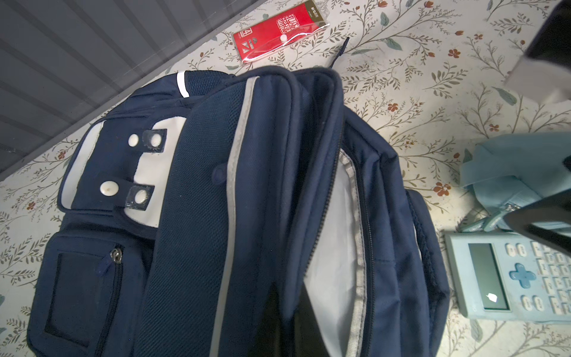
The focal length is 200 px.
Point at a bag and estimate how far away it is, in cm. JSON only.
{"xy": [230, 243], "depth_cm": 12.2}
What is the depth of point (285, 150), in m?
0.101
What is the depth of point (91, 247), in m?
0.214
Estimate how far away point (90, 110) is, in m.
0.420
